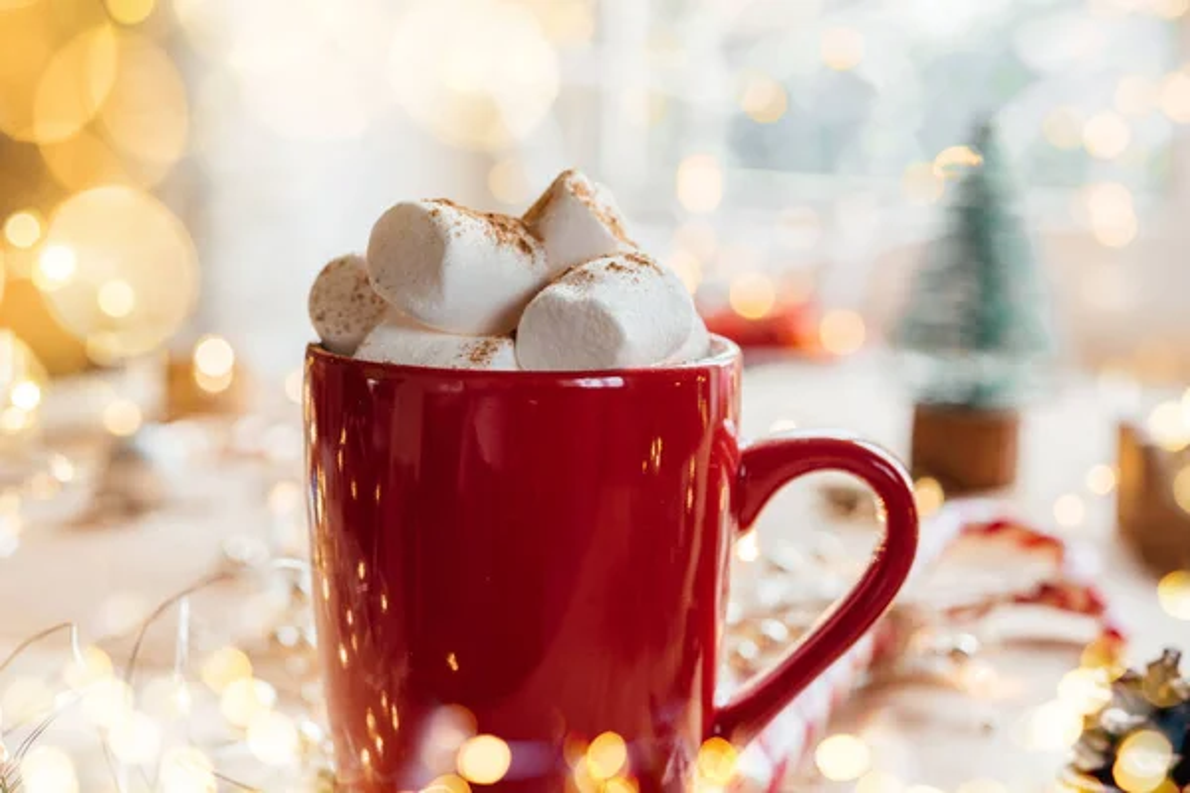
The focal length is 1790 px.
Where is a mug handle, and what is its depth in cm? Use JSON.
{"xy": [857, 599], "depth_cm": 34.5}
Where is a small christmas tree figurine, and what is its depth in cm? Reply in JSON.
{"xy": [976, 330], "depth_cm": 69.9}
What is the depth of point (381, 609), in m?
0.325
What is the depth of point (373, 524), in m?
0.324
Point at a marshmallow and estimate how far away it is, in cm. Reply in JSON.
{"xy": [605, 318], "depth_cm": 31.6}
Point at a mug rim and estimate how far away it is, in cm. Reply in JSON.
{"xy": [528, 377], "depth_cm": 31.5}
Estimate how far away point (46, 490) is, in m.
0.562
